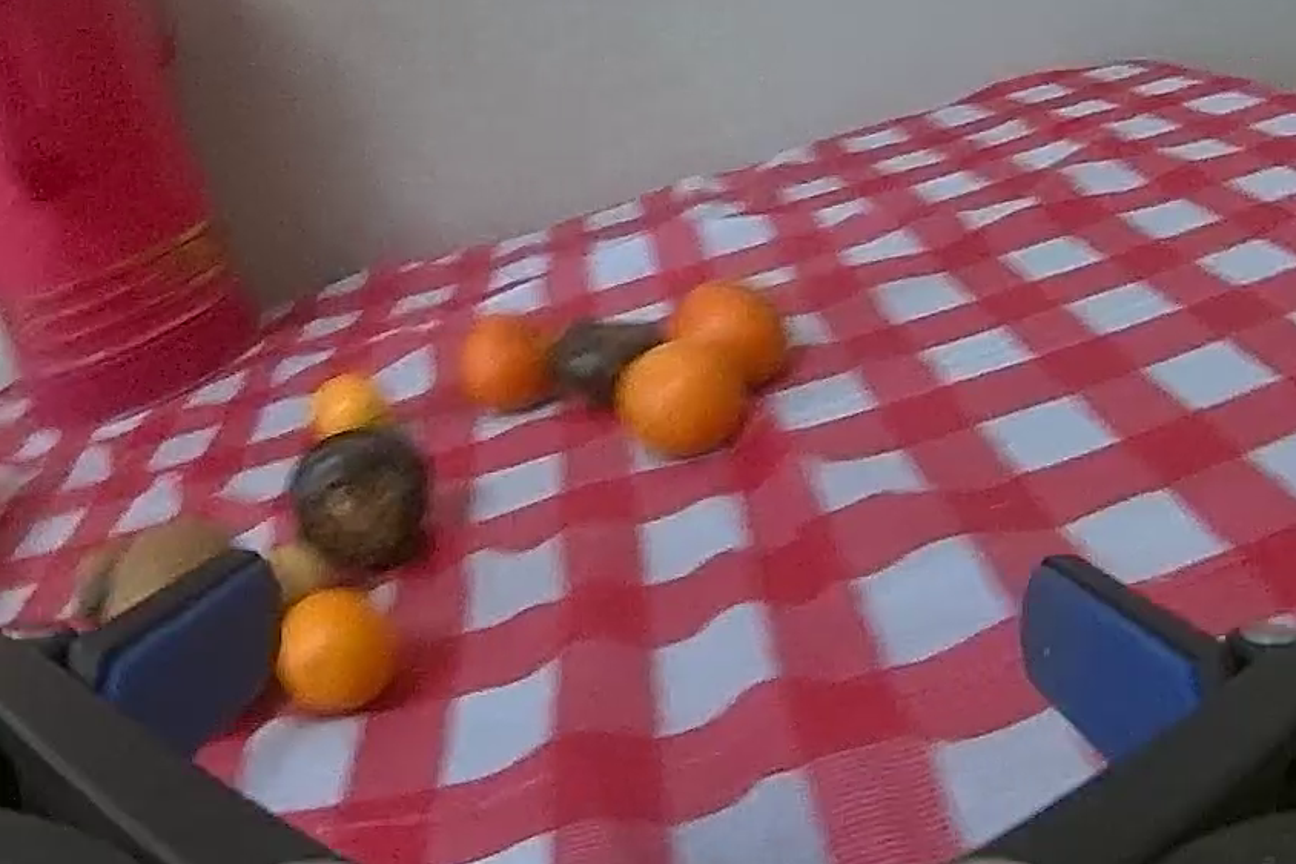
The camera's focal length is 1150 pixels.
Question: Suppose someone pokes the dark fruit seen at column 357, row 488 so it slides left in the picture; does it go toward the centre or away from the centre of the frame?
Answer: away from the centre

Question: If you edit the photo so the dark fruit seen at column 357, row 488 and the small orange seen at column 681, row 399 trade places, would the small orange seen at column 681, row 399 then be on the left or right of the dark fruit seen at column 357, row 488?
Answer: left

